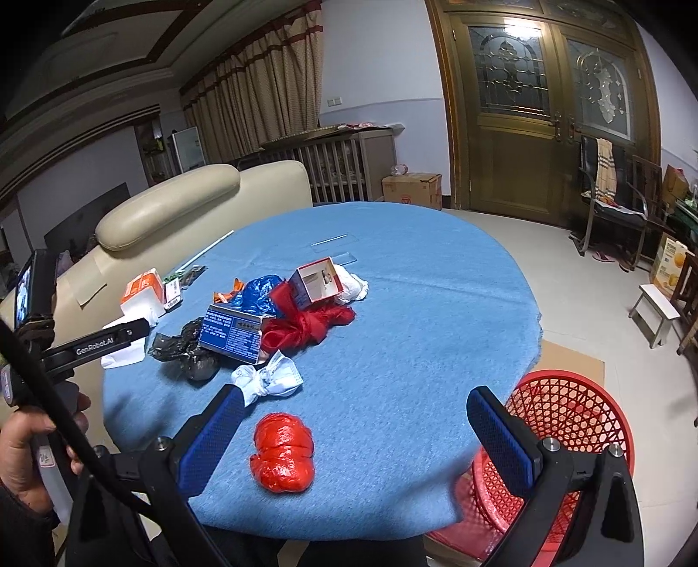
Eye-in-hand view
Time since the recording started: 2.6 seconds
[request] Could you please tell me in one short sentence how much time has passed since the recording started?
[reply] It has been 2.6 seconds since the recording started.
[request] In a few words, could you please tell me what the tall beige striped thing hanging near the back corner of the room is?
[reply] A window curtain
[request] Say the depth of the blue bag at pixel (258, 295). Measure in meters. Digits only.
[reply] 0.319
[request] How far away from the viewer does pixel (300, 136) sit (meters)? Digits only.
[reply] 2.042
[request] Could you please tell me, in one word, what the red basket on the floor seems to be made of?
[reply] Plastic
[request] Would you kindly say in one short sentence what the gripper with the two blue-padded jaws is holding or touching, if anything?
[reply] The gripper isn't holding anything.
